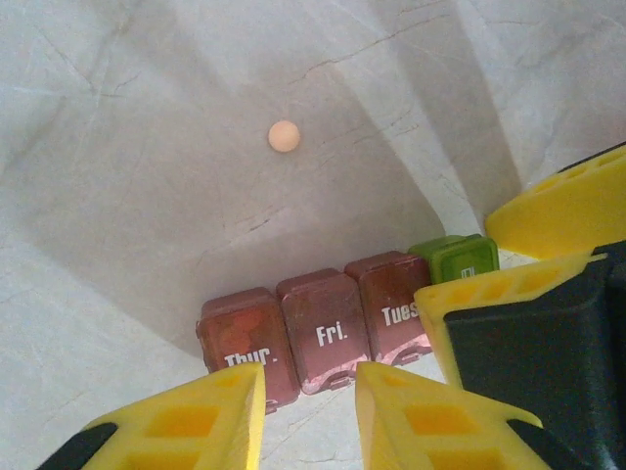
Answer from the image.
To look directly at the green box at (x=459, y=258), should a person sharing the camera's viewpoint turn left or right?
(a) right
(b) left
a
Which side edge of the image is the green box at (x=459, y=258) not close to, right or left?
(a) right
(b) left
b
